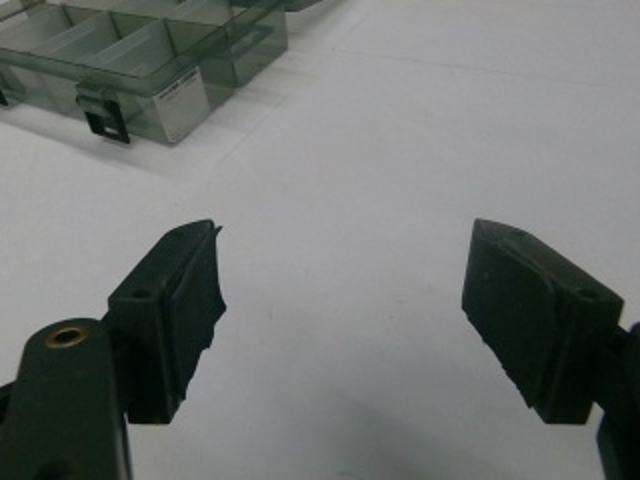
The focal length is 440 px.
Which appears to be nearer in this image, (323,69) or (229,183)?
(229,183)

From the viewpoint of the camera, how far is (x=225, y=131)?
241mm

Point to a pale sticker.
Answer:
(181, 107)

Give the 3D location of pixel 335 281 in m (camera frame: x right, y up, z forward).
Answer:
(0.006, -0.016, 0.168)

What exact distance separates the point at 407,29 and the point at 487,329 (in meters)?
0.27

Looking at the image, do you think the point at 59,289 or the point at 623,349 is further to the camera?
the point at 59,289

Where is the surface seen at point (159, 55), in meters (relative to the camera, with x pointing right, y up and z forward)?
(-0.098, 0.113, 0.260)

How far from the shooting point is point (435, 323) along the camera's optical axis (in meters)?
0.15

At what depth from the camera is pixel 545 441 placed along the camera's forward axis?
0.414 ft

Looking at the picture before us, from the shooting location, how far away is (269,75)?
0.917 feet

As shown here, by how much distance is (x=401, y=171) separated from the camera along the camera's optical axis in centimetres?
20.7

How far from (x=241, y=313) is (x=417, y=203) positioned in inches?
3.53

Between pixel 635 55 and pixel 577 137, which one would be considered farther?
pixel 635 55

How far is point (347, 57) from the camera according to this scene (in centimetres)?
28.7

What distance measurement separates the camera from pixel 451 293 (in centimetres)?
16.1

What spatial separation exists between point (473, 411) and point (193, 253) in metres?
0.10

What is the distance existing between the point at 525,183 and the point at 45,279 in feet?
0.70

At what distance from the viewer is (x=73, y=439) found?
0.05 meters
